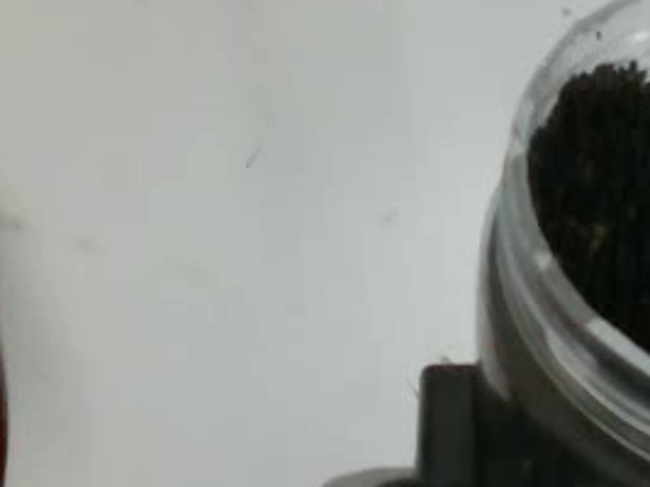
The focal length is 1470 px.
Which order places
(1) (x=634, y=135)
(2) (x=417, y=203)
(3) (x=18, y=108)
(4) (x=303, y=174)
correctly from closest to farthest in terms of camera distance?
1. (1) (x=634, y=135)
2. (3) (x=18, y=108)
3. (4) (x=303, y=174)
4. (2) (x=417, y=203)

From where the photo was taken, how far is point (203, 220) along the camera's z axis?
44.7cm

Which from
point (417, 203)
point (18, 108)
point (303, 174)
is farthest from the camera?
point (417, 203)

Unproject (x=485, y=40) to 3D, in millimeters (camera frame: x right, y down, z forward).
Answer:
(62, -78, 564)

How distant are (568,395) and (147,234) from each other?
11.28 inches

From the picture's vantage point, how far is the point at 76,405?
0.408 metres

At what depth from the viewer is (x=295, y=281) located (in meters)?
0.476

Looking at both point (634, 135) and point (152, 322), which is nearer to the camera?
point (634, 135)

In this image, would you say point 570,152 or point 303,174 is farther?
point 303,174

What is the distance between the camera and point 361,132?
1.656 feet

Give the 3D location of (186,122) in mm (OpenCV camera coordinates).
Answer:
(-41, -36, 444)

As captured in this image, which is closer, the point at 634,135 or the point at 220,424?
the point at 634,135

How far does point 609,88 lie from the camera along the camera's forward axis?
0.182 meters

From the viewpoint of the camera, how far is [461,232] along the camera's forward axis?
54.6 centimetres

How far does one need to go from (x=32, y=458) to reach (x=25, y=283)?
0.046 meters

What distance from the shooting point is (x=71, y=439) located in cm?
40.6

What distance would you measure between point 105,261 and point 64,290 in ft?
0.054

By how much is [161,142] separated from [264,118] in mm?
44

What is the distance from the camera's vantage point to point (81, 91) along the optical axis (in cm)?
41.5

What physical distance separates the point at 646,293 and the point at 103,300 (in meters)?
0.258

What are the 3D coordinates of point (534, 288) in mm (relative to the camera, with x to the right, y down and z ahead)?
(22, 5, 156)

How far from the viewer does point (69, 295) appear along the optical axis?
0.408 metres

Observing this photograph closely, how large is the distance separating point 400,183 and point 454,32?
6.8 centimetres
